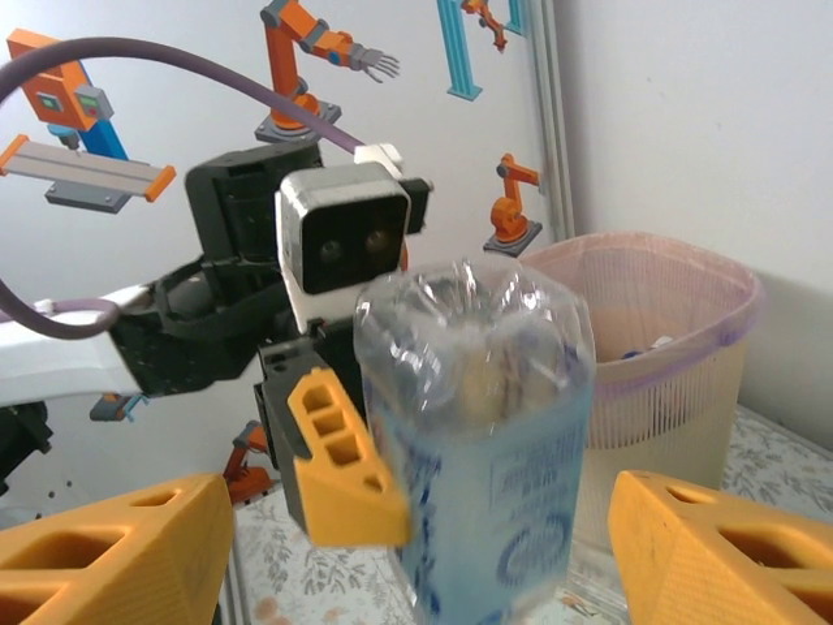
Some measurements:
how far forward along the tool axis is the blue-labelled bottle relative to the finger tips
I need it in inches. 1.5 in
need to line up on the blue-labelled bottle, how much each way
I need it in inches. right by 0.5 in, then up by 0.3 in
